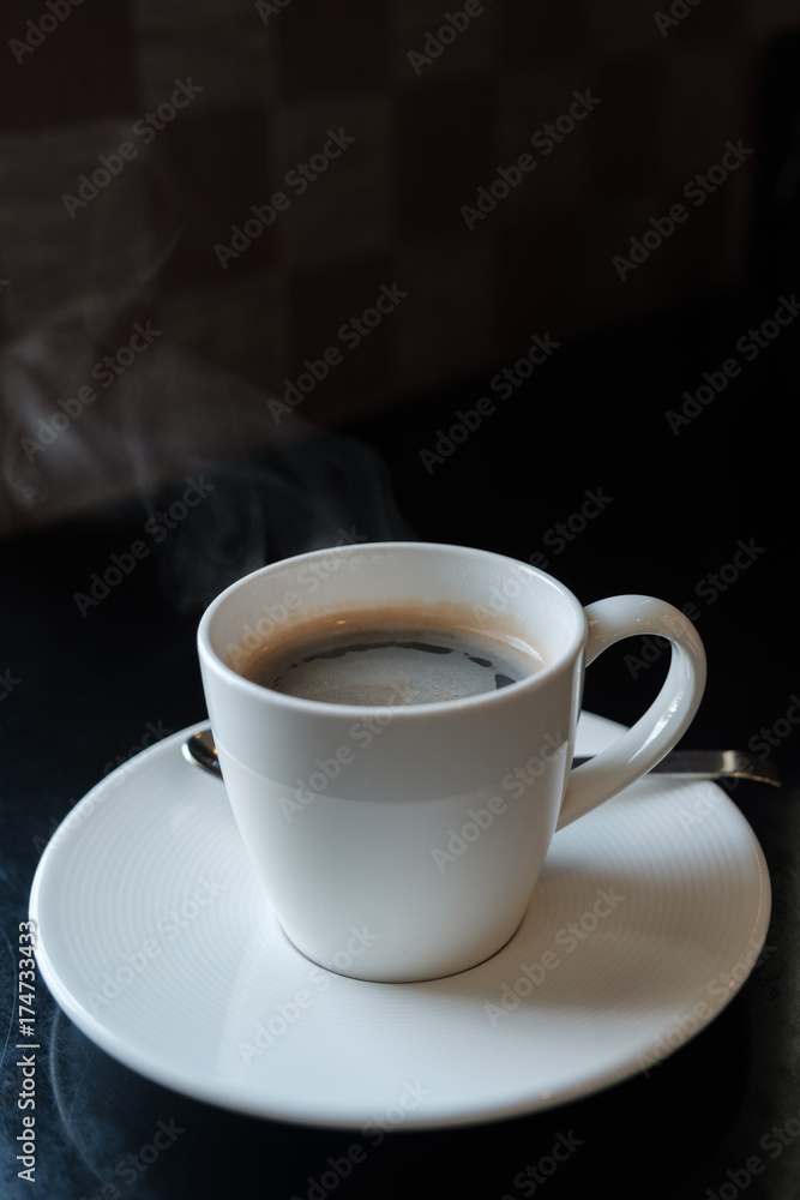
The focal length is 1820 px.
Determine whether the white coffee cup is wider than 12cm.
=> no
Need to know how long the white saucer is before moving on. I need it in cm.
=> 14.2cm end to end.
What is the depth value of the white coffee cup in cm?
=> Estimated at 34.5cm.
